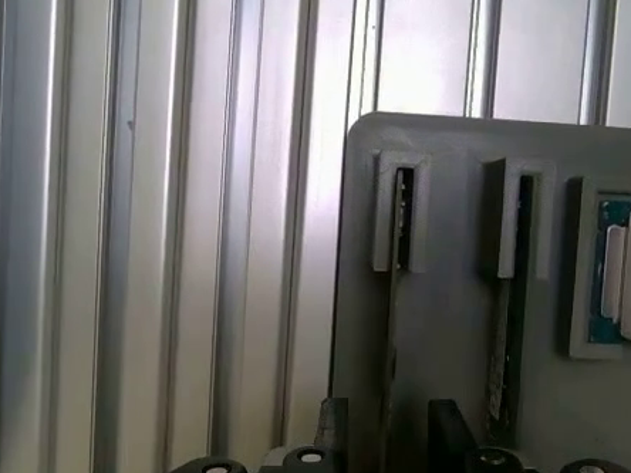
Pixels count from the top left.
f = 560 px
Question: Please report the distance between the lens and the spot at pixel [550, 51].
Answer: 18.7 centimeters.

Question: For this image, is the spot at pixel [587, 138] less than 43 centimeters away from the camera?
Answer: Yes.

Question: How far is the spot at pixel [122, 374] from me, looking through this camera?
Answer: 19.5 centimeters.

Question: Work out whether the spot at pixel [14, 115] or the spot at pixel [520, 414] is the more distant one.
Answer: The spot at pixel [14, 115].

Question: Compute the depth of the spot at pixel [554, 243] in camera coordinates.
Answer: 17.9 centimeters.

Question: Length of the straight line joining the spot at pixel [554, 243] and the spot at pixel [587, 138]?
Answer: 3.7 centimeters.

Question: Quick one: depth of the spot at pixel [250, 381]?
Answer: 19.4 centimeters.

